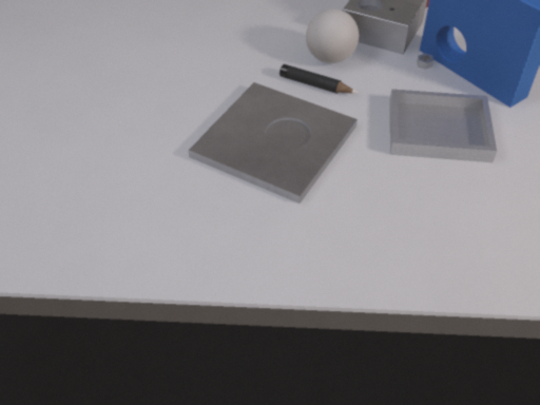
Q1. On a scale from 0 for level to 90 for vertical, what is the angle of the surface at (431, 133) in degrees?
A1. 0

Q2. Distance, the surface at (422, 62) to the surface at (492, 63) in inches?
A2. 3.0

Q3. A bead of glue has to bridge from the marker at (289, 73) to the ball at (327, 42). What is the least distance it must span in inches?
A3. 0.8

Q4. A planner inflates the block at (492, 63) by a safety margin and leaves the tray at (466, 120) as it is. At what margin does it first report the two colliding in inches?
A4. 0.8

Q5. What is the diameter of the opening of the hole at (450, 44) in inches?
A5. 1.6

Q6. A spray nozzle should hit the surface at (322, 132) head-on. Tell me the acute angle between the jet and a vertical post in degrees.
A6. 0

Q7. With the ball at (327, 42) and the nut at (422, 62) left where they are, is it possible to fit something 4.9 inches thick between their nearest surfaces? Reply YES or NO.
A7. NO.

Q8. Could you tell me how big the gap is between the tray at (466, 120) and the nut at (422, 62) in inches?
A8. 2.3

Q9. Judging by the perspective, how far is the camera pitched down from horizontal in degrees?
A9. 48

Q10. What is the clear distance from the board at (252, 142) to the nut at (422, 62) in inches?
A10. 4.9

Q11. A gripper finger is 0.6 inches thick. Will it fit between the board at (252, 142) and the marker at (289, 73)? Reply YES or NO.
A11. YES.

